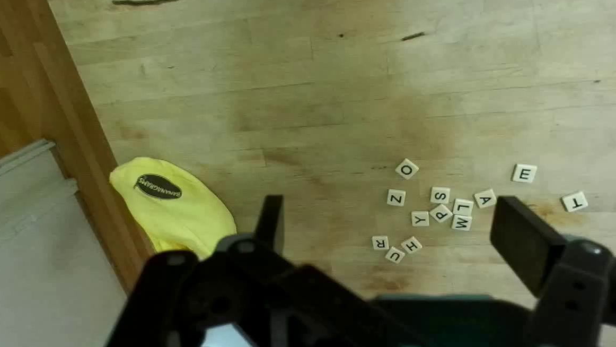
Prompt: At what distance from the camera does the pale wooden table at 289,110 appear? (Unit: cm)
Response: around 42.1 centimetres

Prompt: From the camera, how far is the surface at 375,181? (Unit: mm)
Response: around 438 millimetres

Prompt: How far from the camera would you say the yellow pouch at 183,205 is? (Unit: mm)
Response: around 484 millimetres

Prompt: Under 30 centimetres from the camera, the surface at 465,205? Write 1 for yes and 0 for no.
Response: 0

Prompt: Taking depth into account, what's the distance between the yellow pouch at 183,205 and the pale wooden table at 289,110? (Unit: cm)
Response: around 18.3 centimetres

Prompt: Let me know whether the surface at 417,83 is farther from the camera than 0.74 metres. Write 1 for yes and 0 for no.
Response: 0

